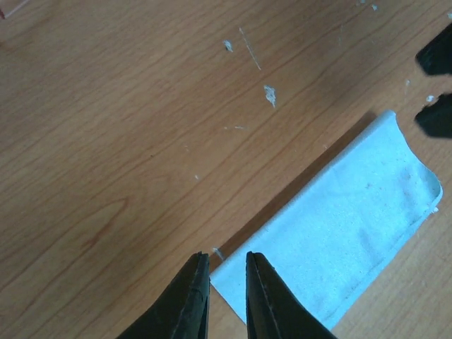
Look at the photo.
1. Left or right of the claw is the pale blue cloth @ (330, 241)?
Right.
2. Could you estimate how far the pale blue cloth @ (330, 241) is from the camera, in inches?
Around 6.0 inches.
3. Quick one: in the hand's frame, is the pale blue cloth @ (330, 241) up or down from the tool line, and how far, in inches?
Down by 1.1 inches.
